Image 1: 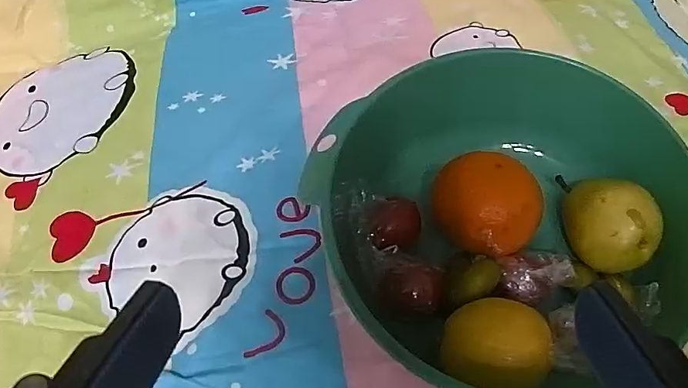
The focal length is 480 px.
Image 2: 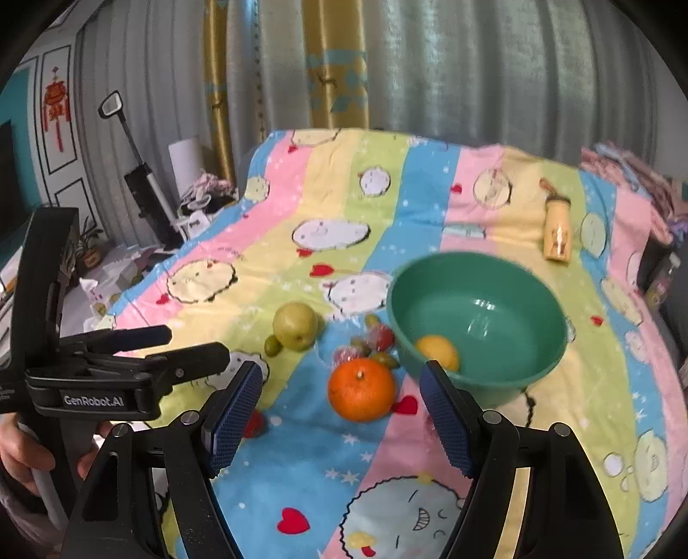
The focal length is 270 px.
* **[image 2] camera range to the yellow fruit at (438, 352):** 242 mm.
